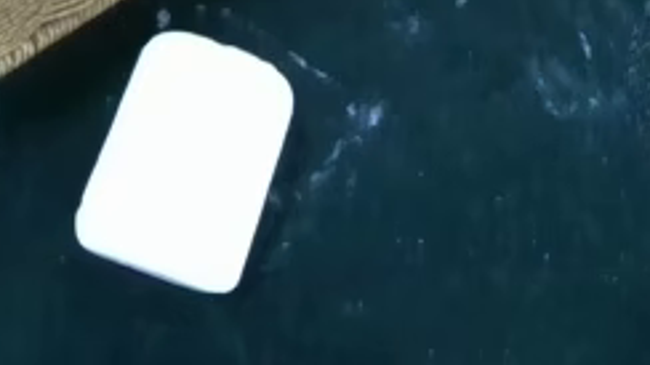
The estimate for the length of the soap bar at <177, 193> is 3.3 in.
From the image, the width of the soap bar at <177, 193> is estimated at 2.3 in.
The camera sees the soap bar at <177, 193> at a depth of 11.6 in.
